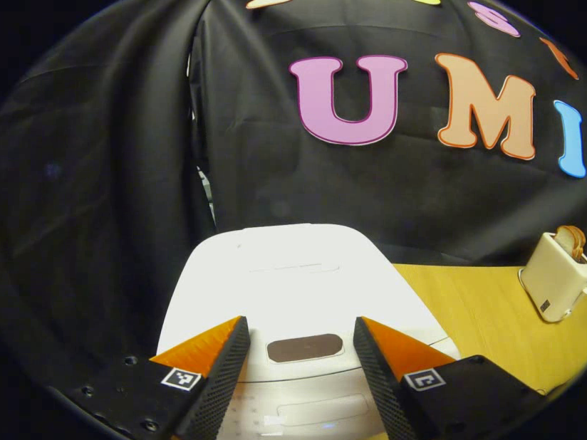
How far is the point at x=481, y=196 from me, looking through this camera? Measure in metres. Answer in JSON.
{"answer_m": 0.480}
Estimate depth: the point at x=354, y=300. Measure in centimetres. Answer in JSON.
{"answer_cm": 19.9}
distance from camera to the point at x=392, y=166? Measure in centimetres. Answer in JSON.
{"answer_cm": 54.5}
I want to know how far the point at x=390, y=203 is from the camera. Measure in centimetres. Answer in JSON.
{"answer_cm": 59.6}
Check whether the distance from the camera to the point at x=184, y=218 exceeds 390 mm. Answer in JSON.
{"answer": true}
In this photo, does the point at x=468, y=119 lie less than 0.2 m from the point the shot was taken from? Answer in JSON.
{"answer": false}
